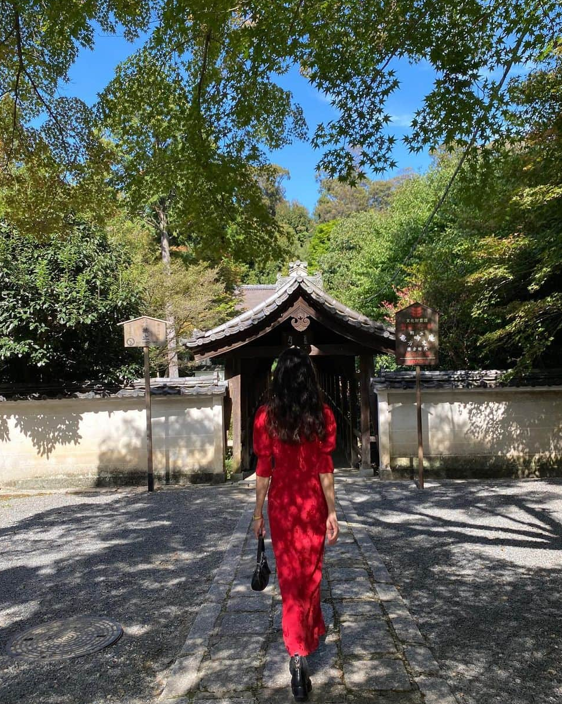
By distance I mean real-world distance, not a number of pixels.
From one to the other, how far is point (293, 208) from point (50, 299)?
144 feet

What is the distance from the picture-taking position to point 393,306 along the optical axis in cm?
2033

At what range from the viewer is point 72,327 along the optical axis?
10162 mm

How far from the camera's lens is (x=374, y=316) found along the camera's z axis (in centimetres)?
2076

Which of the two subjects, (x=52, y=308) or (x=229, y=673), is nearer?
(x=229, y=673)

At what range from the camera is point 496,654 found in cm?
334

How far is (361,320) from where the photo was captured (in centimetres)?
1025

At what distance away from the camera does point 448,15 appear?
200 inches

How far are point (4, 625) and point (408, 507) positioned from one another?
17.1ft

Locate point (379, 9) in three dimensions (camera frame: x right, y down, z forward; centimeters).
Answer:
(89, -311, 504)

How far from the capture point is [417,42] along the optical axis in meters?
5.02

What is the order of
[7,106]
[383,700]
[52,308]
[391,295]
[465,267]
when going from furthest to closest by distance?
1. [391,295]
2. [465,267]
3. [52,308]
4. [7,106]
5. [383,700]

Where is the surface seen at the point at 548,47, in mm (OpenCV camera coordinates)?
(2836, -3217, 5841)

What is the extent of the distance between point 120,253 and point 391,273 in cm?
1182

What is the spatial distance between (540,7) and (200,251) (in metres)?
3.98

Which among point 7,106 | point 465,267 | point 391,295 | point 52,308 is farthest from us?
point 391,295

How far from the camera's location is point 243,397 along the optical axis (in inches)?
456

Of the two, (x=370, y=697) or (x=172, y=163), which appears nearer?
(x=370, y=697)

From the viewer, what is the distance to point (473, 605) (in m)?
4.12

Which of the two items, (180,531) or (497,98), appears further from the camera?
(180,531)

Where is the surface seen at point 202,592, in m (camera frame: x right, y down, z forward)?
(-0.63, 1.93, 4.62)

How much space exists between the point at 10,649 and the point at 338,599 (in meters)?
2.24

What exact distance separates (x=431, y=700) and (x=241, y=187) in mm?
4669
